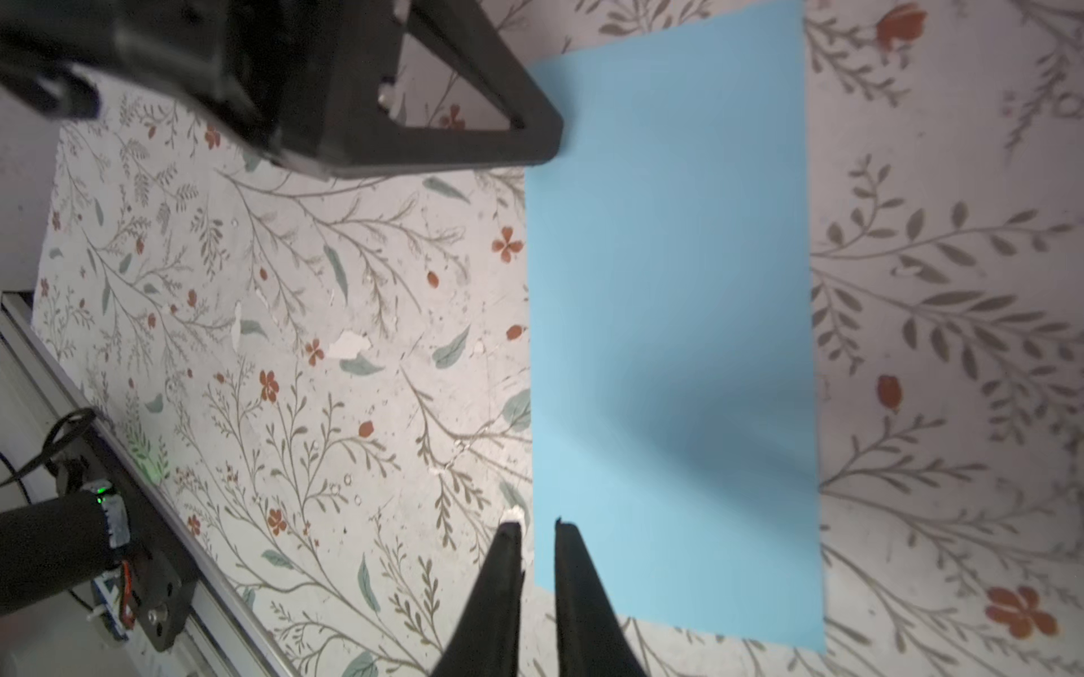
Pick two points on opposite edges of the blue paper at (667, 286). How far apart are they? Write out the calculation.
Physical size ≈ 20.6 cm
Endpoints: (659, 33), (680, 626)
Size in the image = √((680 - 659)² + (626 - 33)²) = 593 px
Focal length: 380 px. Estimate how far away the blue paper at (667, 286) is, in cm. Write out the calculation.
Depth = focal length × physical size / size in the image = 380 × 20.6 / 593 = 13.2 cm
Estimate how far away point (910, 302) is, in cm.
11.3
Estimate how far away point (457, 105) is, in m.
0.175
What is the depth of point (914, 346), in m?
0.113
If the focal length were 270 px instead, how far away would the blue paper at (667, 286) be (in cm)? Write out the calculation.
Depth = focal length × physical size / size in the image = 270 × 20.6 / 593 = 9.4 cm
